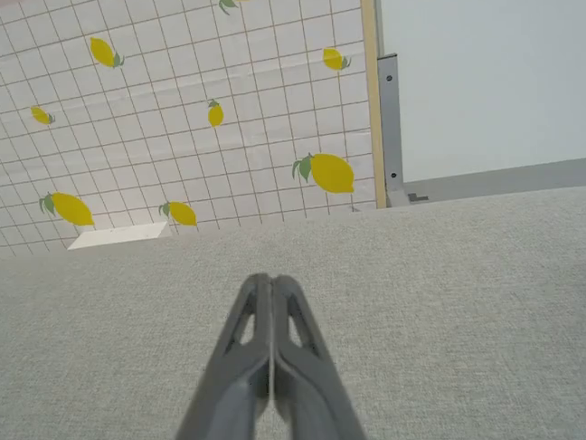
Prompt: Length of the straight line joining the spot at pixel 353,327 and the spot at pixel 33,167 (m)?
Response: around 0.936 metres

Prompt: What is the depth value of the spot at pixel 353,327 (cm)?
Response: around 26.0 centimetres

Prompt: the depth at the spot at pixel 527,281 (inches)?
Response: around 10.9 inches

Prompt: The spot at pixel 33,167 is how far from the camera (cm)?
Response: around 94.7 centimetres

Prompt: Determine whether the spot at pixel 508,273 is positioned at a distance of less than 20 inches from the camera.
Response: yes

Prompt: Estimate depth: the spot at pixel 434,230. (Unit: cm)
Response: around 35.2 centimetres

